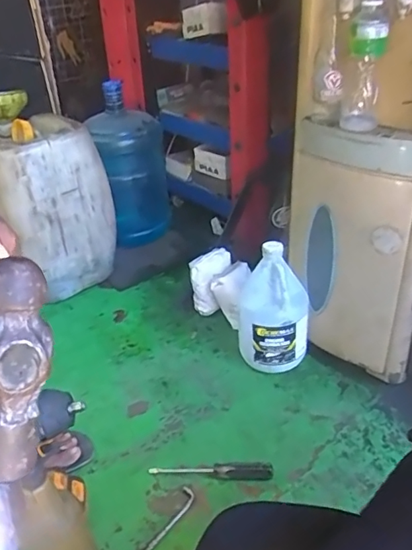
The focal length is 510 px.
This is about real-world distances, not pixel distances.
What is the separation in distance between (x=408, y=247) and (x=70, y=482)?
0.738 m

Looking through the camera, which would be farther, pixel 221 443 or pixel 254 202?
pixel 254 202

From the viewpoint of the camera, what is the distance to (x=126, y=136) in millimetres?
1585

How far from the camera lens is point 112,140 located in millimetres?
1593

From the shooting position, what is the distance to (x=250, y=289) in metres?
1.136

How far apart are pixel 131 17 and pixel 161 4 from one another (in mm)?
175

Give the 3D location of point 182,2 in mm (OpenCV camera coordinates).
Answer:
(-94, -1102, 2066)

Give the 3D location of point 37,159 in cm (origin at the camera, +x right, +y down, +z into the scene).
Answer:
(-41.3, -28.3, 124.6)

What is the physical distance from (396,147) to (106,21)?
3.983 feet

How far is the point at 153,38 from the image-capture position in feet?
5.662

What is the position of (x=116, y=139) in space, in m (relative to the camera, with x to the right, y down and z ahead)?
(-0.282, -0.426, 1.599)

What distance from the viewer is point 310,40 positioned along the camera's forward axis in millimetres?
958

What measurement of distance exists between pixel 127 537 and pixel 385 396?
623 mm

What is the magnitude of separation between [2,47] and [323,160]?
1.451 metres

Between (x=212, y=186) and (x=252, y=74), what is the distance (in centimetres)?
58.5

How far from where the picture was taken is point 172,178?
2.033m

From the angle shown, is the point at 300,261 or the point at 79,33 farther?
the point at 79,33

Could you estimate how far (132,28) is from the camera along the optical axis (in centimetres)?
174.5

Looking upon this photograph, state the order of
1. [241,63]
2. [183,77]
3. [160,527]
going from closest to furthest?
[160,527]
[241,63]
[183,77]

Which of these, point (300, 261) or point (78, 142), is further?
point (78, 142)

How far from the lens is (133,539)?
2.780 ft

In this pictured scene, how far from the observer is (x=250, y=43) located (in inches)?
49.72

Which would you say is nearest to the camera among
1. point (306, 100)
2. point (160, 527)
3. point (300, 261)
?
point (160, 527)
